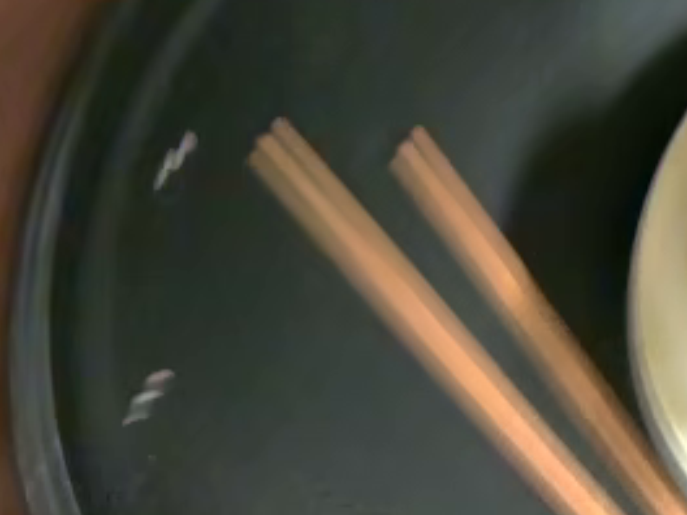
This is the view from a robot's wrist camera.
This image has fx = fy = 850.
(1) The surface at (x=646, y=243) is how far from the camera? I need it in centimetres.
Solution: Close to 23.9cm.
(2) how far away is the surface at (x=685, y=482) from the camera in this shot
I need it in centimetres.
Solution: 25.8cm or so.
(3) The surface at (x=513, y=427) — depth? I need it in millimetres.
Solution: Somewhere near 257mm.
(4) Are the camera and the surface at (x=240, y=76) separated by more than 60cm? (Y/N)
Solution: N
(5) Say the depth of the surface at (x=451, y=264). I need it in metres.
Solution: About 0.254m.
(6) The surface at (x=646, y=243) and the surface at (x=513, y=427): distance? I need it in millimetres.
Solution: That's roughly 70mm.
